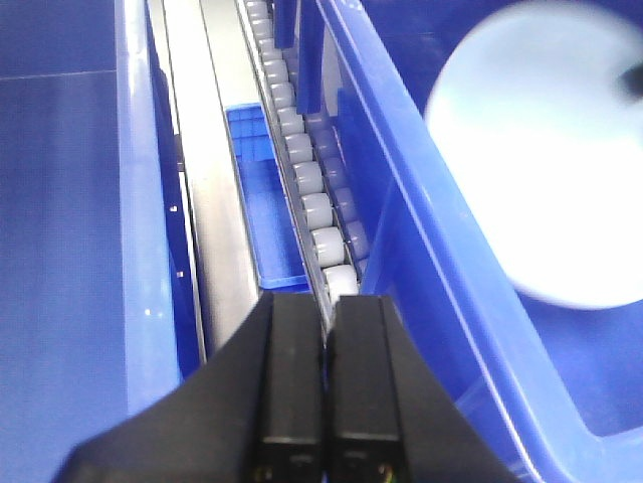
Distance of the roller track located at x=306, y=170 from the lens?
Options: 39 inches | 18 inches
18 inches
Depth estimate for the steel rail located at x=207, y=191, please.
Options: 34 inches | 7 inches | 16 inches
16 inches
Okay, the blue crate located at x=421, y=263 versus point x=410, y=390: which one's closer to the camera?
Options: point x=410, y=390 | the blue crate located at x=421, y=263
point x=410, y=390
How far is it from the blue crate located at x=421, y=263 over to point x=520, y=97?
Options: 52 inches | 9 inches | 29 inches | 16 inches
9 inches
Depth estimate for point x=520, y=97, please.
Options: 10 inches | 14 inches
14 inches
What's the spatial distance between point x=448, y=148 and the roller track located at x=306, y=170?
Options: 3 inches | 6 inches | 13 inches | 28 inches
6 inches
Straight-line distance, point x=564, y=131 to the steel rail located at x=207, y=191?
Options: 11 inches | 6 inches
11 inches
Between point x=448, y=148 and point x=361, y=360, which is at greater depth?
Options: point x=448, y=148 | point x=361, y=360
point x=448, y=148
